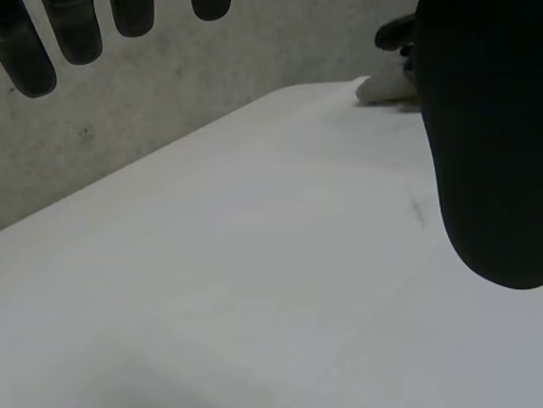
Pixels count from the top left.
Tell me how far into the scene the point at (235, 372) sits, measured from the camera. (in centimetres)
It's 29.1 cm away.

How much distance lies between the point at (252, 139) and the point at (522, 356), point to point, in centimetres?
Estimated: 50.9 cm.

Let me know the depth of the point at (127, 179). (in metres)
Depth: 0.702 m.

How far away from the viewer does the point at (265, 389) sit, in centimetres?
About 27.4 cm.

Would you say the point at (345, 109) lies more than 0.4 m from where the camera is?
Yes

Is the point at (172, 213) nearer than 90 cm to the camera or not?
Yes

